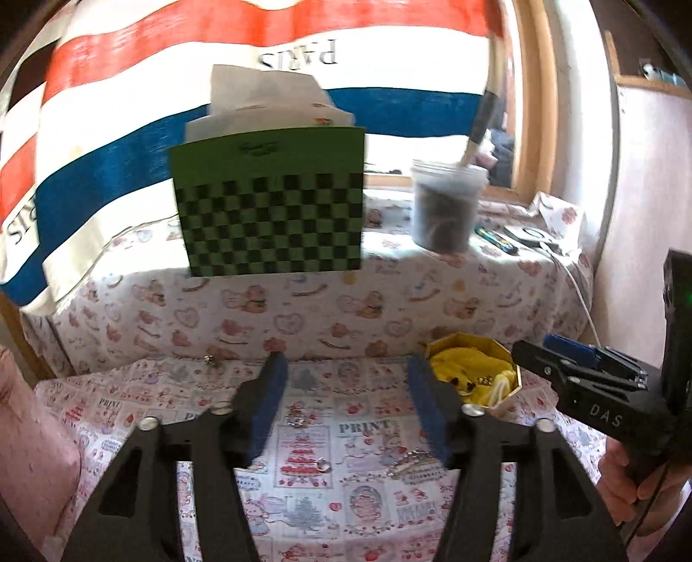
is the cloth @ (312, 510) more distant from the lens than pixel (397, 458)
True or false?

False

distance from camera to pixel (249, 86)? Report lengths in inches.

About 7.6 in

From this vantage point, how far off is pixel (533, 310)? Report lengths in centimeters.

About 33.2 cm

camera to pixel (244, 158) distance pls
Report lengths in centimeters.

About 18.5 cm

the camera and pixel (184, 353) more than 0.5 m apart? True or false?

False

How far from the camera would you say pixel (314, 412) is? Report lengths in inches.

About 10.6 in

